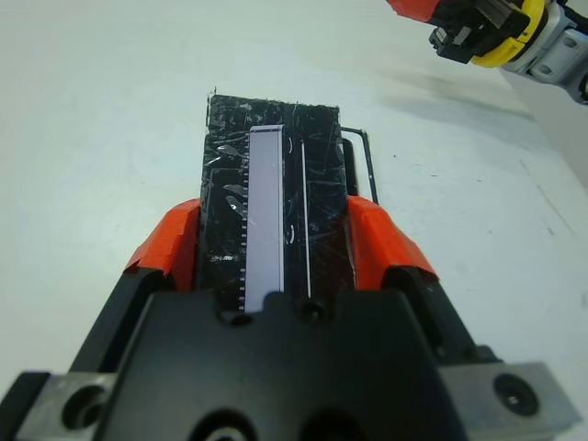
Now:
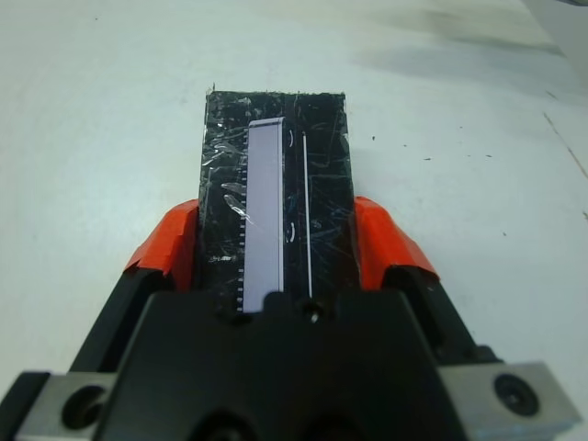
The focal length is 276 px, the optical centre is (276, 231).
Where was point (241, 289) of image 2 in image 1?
moved
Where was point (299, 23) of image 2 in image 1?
[341, 78]
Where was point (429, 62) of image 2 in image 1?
[435, 115]
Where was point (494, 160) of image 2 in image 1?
[479, 182]
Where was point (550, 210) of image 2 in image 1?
[519, 218]
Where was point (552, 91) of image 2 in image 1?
[526, 145]
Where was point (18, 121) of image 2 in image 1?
[134, 110]
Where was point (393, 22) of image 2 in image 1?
[409, 87]
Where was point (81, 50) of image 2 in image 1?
[181, 72]
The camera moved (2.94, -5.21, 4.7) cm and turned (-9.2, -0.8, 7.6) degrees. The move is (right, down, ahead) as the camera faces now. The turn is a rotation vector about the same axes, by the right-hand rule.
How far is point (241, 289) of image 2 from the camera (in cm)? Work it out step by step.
Same point in image 1: it moved, so can't triangulate
Depth by eye ≈ 9.8 cm
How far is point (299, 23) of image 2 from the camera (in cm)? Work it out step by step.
Same point in image 1: (341, 78)
Lens distortion: small
With the camera's turn undone = (341, 78) rotated by (9.2, 0.8, -7.6) degrees = (326, 4)
Shift in x = 326 - 299 = 27 px
Pixels from centre = 326 - 276 = 50 px
Depth = (focal length × move right - pixels from centre × move ahead) / shift = (276 × 2.94 - 50 × 4.7) / 27 = (811.44 - 235) / 27 = 576.44 / 27 = 21.3 cm
